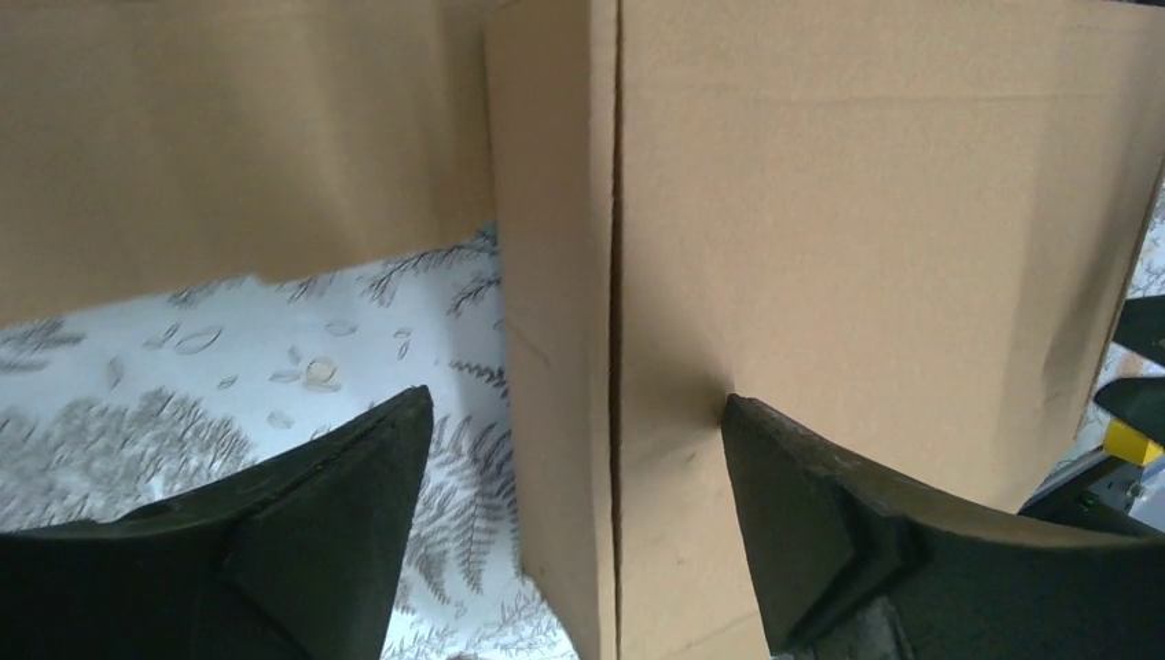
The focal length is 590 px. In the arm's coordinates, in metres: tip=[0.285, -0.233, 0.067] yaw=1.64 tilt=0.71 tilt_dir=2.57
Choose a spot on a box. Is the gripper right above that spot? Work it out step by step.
Box: pixel (823, 186)
Spot straight below the gripper: (576, 410)
Gap right in the image ≈ 0.059 m
Gap up in the image ≈ 0.054 m
Image right, in the arm's axes = (cos(yaw), sin(yaw)) = (cos(1.64), sin(1.64)) = (-0.069, 0.998)
Image up, in the arm's axes = (-sin(yaw), cos(yaw)) = (-0.998, -0.069)
Move = gap right * image right + gap up * image up = 0.059 * (-0.069, 0.998) + 0.054 * (-0.998, -0.069) = (-0.058, 0.055) m
Target = tip + move = (0.285, -0.233) + (-0.058, 0.055) = (0.227, -0.178) m
Length of the move = sqrt((-0.058)^2 + 0.055^2) = 0.080 m
Lined up (within 0.02 m)? 0.080 >= 0.02, so no
